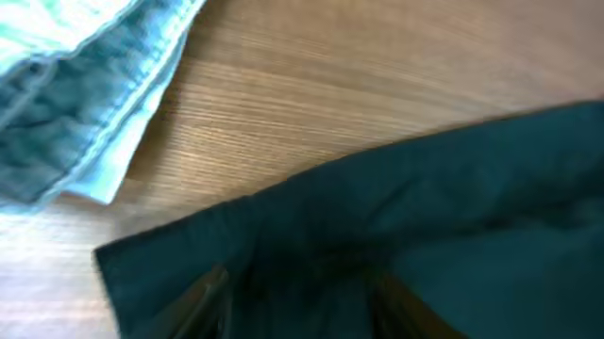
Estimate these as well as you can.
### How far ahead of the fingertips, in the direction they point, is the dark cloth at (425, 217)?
Around 9.5 centimeters forward.

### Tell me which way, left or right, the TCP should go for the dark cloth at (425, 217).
Pretty sure it's right.

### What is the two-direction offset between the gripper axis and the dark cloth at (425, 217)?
It's 8.0 centimeters right and 4.3 centimeters down.

